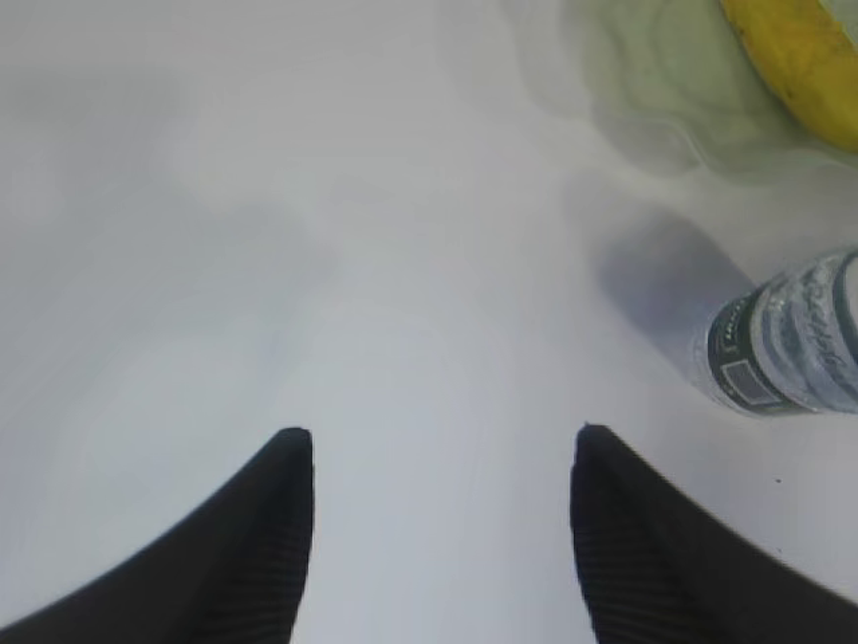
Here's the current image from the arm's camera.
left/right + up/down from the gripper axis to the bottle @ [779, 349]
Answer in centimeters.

12.8 to the right, 3.3 down

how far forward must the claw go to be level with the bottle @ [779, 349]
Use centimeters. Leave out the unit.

12.6

